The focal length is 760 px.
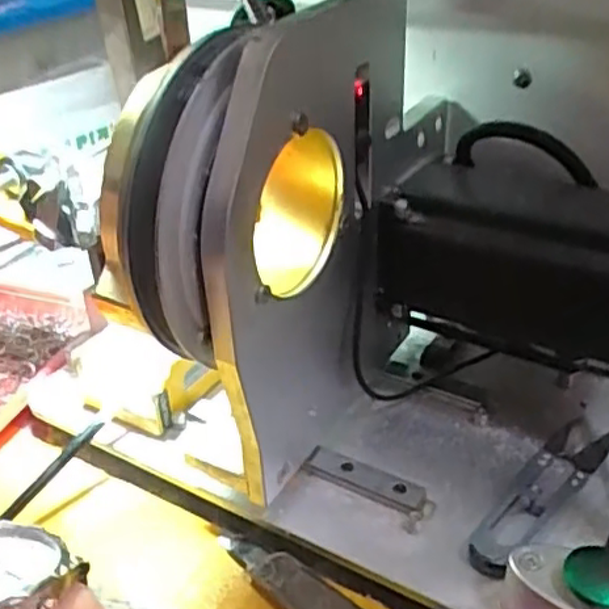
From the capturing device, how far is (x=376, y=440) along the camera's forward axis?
1.165ft

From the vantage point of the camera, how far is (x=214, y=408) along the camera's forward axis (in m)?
0.374

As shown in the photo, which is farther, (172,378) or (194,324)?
(172,378)

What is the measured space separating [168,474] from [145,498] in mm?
20

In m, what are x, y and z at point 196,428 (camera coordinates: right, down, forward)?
(-0.053, 0.061, 0.371)

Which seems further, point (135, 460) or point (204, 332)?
point (135, 460)

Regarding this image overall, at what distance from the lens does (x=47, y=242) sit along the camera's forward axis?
1.194 feet

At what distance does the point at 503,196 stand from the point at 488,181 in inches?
0.66

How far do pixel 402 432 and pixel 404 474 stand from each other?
32 millimetres

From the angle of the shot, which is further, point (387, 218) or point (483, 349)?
point (483, 349)

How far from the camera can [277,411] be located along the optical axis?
309mm

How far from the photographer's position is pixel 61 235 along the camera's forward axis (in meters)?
0.355

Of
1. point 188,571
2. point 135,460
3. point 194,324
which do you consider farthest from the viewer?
point 135,460

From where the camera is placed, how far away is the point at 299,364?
0.999 feet

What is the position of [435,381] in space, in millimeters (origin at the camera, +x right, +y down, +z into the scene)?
(64, 38, 380)

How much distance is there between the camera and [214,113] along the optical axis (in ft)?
0.754

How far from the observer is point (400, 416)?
369mm

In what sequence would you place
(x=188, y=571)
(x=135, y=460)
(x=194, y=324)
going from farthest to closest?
(x=135, y=460) → (x=188, y=571) → (x=194, y=324)

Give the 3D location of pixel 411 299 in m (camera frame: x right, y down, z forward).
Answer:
(0.049, -0.002, 0.355)

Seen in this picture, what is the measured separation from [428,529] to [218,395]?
12.3cm

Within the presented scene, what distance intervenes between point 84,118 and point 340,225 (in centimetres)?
33.8

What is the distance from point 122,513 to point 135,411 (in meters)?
0.048

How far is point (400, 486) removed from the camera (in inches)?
12.71
